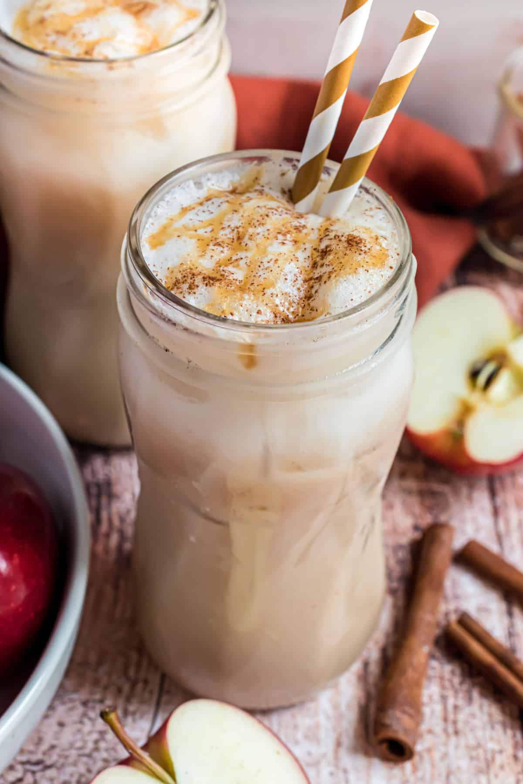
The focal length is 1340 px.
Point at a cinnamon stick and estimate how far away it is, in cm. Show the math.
Position in the image: (413, 650)
Opposite edges: (387, 758), (441, 523)
Size in the image = √((441 - 387)² + (758 - 523)²) = 241 px
Actual size ≈ 7.8 cm
Distance from the camera = focal length · actual size / size in the image = 1340 · 7.8 / 241 = 43.4 cm
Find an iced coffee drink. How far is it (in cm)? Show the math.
Position in the image: (263, 422)
Opposite edges: (259, 704), (270, 151)
Size in the image = √((270 - 259)² + (704 - 151)²) = 553 px
Actual size ≈ 14.8 cm
Distance from the camera = focal length · actual size / size in the image = 1340 · 14.8 / 553 = 35.9 cm
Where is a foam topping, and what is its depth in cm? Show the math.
Position in the image: (265, 247)
Opposite edges: (143, 233), (394, 263)
Size in the image = √((394 - 143)² + (263 - 233)²) = 253 px
Actual size ≈ 6.6 cm
Distance from the camera = focal length · actual size / size in the image = 1340 · 6.6 / 253 = 35.0 cm
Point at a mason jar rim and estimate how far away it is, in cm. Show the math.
Position in the image: (230, 323)
Opposite edges: (127, 238), (412, 262)
Size in the image = √((412 - 127)² + (262 - 238)²) = 286 px
Actual size ≈ 7.4 cm
Distance from the camera = focal length · actual size / size in the image = 1340 · 7.4 / 286 = 34.7 cm
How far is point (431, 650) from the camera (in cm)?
44.3
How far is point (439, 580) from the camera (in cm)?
45.3
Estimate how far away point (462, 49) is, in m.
0.574
